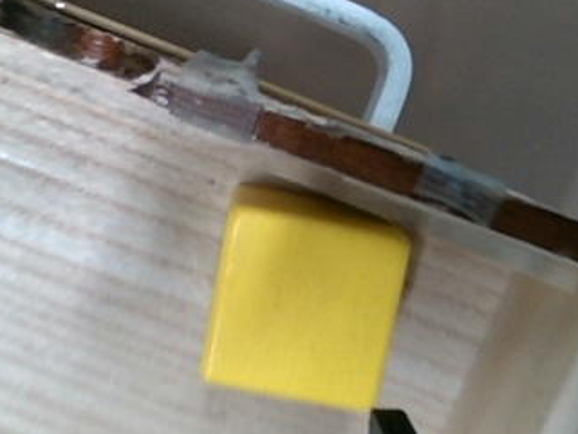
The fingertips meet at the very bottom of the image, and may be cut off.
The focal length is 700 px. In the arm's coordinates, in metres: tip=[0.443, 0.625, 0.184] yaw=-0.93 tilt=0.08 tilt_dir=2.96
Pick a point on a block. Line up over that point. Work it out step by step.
Block: pixel (307, 297)
Where the gripper would land: (195, 304)
Offset right in the image ≈ 0.034 m
Offset up in the image ≈ 0.019 m
Image right, in the arm's axes = (cos(yaw), sin(yaw)) = (cos(-0.93), sin(-0.93)) = (0.598, -0.802)
Image up, in the arm's axes = (-sin(yaw), cos(yaw)) = (0.802, 0.598)
Move = offset right * image right + offset up * image up = 0.034 * (0.598, -0.802) + 0.019 * (0.802, 0.598) = (0.036, -0.016) m
New position = tip + move = (0.443, 0.625) + (0.036, -0.016) = (0.479, 0.609) m
Length of the move = sqrt(0.036^2 + (-0.016)^2) = 0.039 m
Lined up already (within 0.02 m)? 0.039 >= 0.02, so no
